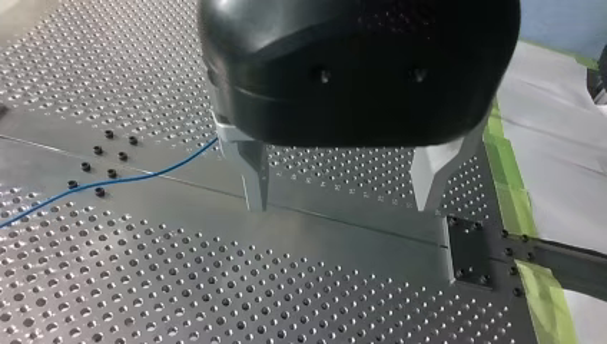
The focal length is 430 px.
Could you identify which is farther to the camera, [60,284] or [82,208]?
[82,208]

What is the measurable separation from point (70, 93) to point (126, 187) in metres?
0.185

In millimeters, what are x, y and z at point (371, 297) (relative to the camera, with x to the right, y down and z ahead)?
(69, 121, 474)

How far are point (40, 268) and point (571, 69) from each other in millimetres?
1115

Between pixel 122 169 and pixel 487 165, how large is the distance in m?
0.524

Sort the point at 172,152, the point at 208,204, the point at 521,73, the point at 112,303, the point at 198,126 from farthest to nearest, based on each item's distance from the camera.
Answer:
the point at 521,73, the point at 198,126, the point at 172,152, the point at 208,204, the point at 112,303

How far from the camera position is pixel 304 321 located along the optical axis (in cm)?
44.3

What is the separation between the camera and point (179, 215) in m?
0.490

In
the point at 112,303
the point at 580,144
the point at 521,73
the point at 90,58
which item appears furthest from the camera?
the point at 521,73

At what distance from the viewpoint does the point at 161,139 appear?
56.2 centimetres

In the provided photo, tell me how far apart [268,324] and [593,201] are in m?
0.558

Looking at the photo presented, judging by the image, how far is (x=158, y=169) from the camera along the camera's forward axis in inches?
20.79

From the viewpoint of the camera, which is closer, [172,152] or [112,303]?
[112,303]

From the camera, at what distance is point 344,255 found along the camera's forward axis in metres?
0.503

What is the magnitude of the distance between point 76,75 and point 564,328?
703 millimetres

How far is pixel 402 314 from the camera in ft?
1.534

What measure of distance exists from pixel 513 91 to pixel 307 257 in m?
0.617

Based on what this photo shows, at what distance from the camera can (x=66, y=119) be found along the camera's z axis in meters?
0.549

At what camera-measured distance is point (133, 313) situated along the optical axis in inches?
15.99

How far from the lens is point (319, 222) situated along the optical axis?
0.528m

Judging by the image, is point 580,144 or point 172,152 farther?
point 580,144

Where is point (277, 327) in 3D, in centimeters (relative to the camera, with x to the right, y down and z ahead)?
(-3.1, 13.9, 42.7)

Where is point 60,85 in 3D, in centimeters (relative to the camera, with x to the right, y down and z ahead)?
(-33.4, -13.5, 58.9)
